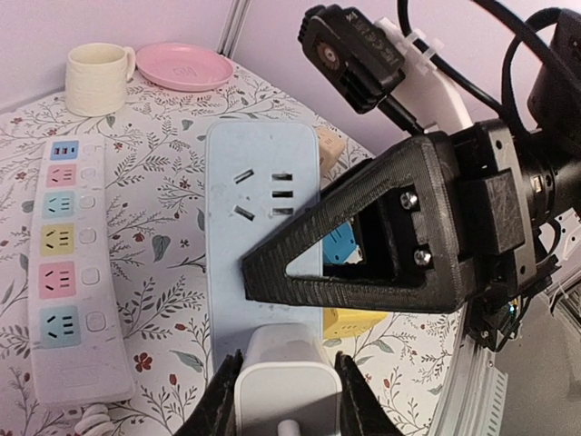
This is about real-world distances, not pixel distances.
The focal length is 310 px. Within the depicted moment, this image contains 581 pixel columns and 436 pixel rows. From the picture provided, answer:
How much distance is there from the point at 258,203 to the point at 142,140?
1.144 ft

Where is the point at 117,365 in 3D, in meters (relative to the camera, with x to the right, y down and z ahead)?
(-0.126, 0.112, 0.186)

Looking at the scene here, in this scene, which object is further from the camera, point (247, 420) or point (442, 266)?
point (442, 266)

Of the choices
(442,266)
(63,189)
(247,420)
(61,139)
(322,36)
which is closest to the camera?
(247,420)

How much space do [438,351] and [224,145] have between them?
37.0 cm

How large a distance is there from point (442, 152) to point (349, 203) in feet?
0.127

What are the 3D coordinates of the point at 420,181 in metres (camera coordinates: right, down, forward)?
(0.045, -0.011, 0.098)

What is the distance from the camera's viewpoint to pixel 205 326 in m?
0.265

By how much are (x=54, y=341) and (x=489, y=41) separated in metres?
0.721

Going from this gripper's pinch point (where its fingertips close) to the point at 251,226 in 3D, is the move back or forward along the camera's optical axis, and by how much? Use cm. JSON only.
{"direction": "forward", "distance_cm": 2.0}

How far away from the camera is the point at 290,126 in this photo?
0.384 feet

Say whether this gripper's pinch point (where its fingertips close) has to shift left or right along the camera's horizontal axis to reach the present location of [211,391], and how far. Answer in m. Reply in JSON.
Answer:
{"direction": "left", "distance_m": 0.020}

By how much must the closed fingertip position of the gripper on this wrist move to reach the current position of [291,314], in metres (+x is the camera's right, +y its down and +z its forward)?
(0.001, -0.013, 0.021)

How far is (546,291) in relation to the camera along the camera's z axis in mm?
545

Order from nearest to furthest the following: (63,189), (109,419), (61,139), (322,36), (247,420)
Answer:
(247,420) < (322,36) < (109,419) < (63,189) < (61,139)

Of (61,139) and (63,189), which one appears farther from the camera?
(61,139)

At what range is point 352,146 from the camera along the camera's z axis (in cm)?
58.6

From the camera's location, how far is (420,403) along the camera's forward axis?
0.919 ft

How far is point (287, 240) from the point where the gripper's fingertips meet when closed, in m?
0.045

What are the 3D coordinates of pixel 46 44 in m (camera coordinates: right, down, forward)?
(-0.388, -0.272, 0.341)

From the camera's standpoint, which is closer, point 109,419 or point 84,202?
point 109,419

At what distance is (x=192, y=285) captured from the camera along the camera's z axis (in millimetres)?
286

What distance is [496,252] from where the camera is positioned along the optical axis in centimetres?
8.9

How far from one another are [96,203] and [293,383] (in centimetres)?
28.0

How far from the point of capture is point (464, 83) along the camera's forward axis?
11.2 centimetres

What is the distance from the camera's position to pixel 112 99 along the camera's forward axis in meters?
0.382

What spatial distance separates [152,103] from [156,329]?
0.365m
